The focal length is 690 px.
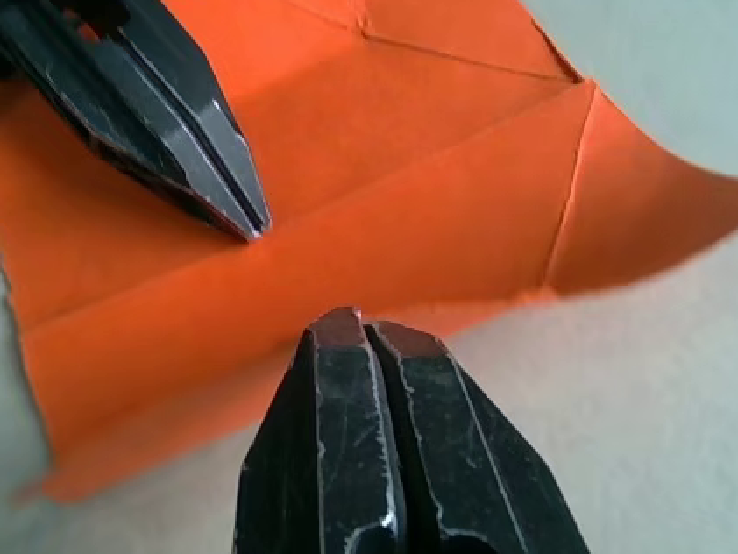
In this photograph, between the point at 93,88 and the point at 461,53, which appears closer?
the point at 93,88

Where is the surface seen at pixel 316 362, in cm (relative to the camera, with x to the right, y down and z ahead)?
(-0.6, 0.9, 7.5)

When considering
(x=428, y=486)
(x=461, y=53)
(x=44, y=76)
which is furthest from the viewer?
(x=461, y=53)

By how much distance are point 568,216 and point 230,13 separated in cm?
10.3

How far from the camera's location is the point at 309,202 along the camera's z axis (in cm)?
15.7

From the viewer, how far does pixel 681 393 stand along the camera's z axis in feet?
0.45

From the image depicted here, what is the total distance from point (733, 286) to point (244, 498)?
11.7 centimetres

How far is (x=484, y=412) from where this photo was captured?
0.07 metres

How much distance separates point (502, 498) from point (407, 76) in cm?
12.9

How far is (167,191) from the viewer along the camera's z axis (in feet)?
0.51

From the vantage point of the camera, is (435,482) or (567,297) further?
(567,297)

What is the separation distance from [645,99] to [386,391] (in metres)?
0.12

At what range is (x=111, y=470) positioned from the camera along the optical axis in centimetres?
13.2

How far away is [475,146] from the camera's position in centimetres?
15.7

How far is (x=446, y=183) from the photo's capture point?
0.15 metres

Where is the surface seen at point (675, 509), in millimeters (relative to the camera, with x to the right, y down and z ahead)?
(55, 41, 127)

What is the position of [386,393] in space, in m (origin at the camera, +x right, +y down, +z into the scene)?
(0.002, 0.013, 0.076)

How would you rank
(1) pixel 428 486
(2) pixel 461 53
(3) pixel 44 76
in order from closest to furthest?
(1) pixel 428 486 → (3) pixel 44 76 → (2) pixel 461 53

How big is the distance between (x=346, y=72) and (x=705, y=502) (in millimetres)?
123

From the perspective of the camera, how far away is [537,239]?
148mm

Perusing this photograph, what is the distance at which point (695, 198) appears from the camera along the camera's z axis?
149 mm

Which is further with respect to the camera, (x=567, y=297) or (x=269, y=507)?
(x=567, y=297)

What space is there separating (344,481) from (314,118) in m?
0.12
